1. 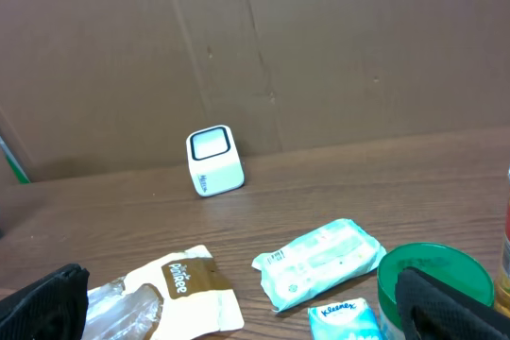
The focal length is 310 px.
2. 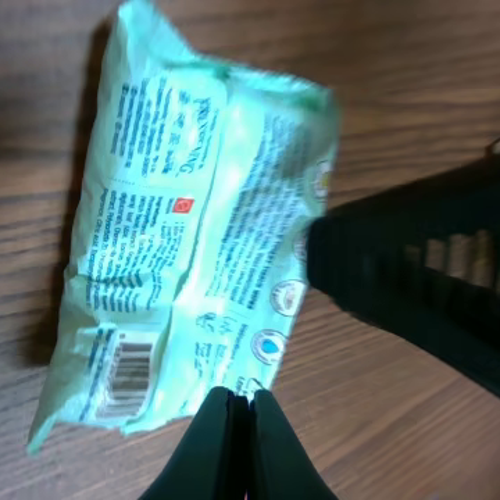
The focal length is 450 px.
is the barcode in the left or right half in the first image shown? Right.
